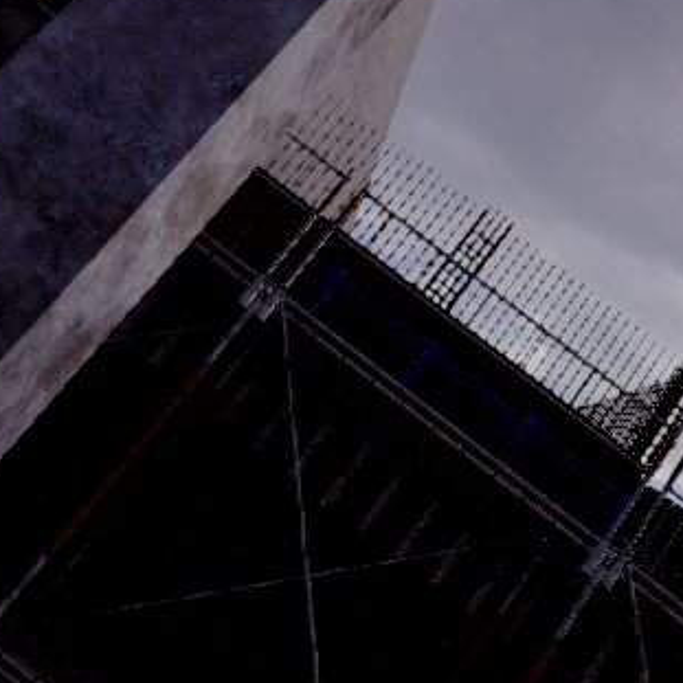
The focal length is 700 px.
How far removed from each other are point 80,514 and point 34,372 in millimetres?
4088

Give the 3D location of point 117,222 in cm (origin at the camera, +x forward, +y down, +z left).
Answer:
(211, -35, 68)

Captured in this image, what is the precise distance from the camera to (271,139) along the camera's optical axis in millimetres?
2809

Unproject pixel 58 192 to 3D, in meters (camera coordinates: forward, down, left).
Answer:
(2.11, -0.44, 0.85)

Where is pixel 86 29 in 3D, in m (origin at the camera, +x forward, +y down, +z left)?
(2.25, -0.97, 0.80)

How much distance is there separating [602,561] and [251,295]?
4.03 m

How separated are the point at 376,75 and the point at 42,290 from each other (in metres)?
19.0

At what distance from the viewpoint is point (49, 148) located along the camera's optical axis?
7.03 feet

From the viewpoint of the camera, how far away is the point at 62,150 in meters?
2.15

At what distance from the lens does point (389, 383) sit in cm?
682

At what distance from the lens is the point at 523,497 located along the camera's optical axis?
6409 millimetres

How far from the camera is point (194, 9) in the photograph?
2.31 meters

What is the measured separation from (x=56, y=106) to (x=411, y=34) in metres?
19.6

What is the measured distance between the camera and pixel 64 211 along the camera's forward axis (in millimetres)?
2102

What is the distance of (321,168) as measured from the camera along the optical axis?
21082mm

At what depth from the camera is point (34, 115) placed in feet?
7.09

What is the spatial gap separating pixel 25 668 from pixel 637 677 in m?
6.42
